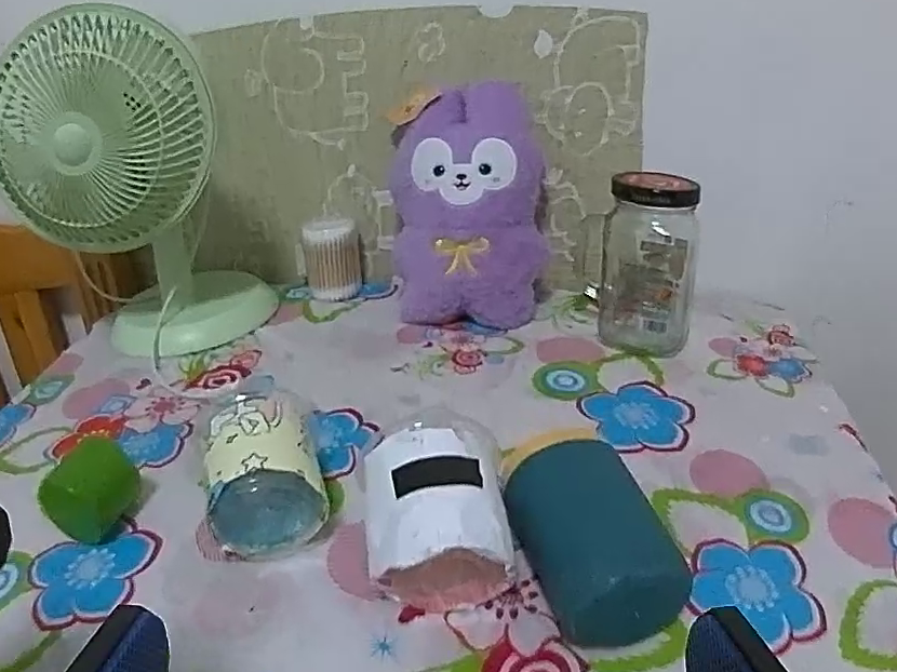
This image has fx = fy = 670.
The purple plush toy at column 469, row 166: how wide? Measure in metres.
0.122 metres.
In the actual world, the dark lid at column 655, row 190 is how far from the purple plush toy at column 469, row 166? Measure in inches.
6.4 inches.
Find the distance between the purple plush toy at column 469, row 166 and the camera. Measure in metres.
0.540 metres.
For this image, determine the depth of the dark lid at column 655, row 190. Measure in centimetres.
46.2 centimetres.
